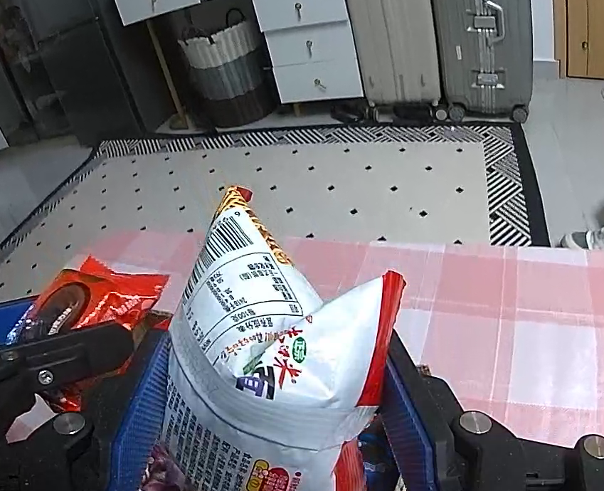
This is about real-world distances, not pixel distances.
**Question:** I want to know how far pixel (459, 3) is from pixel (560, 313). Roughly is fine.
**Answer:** 1.3 m

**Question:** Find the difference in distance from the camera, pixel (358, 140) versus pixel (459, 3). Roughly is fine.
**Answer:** 0.3 m

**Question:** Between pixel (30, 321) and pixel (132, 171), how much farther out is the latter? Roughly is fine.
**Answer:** 1.7 m

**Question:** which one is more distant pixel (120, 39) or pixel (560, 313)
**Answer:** Pixel (120, 39)

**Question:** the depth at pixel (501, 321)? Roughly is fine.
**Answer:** 0.3 m

